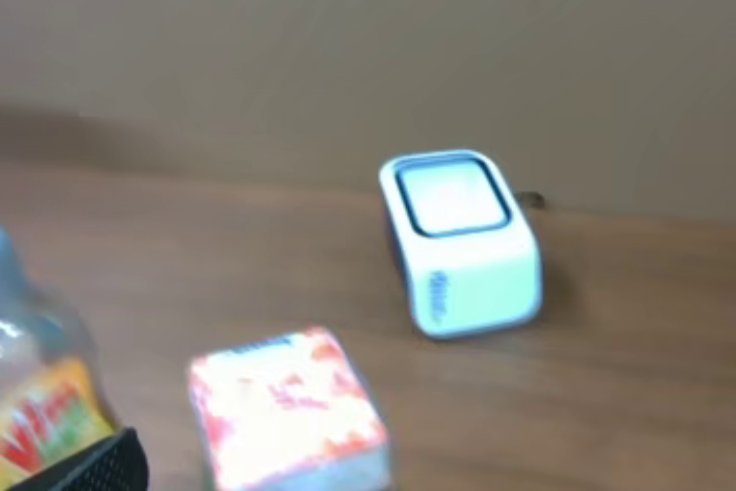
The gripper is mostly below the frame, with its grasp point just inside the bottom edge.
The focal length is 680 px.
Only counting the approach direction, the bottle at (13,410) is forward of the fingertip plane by 11.3 centimeters.
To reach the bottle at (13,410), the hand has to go left.
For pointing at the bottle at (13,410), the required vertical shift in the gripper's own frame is down.
